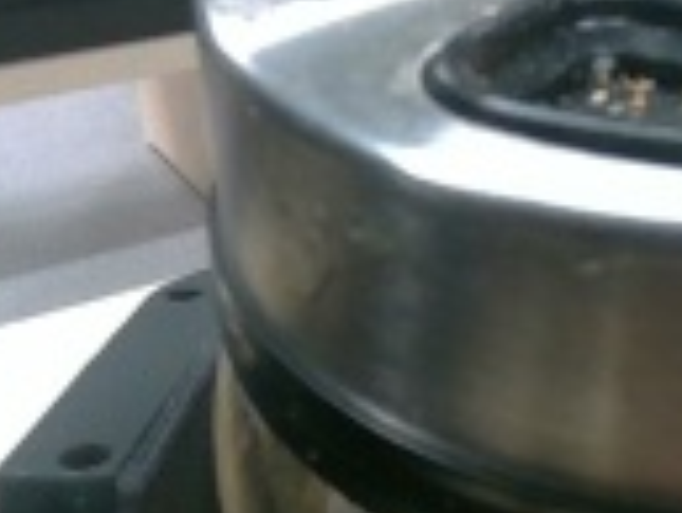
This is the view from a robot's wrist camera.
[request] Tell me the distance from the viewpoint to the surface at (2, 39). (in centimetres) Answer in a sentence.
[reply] The distance between the lens and the surface at (2, 39) is 27.3 cm.
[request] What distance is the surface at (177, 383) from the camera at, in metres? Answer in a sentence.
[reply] From where the picture was taken, the surface at (177, 383) is about 0.083 m away.
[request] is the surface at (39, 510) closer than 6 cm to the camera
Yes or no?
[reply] No
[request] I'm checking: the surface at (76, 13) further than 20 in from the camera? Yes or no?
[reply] No
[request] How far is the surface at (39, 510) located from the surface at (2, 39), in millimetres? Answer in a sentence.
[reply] The vector from the surface at (39, 510) to the surface at (2, 39) has a length of 216 mm.
